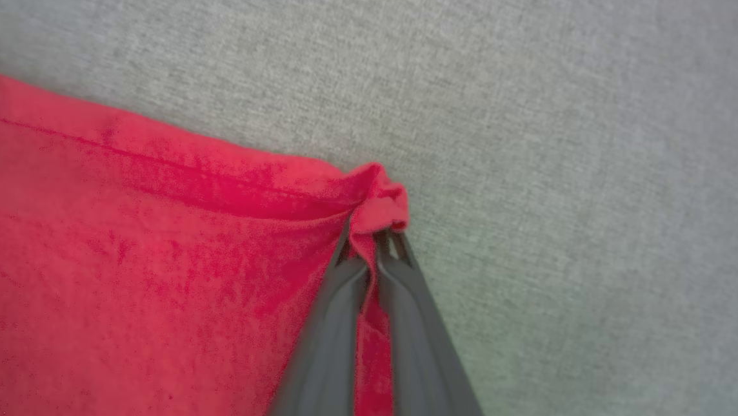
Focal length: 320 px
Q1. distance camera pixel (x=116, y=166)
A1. The depth is 3.4 inches.

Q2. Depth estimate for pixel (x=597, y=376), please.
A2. Close to 4.5 inches.

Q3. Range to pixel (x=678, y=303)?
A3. It's roughly 4.6 inches from the lens.

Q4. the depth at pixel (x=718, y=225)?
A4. Depth: 4.7 inches.

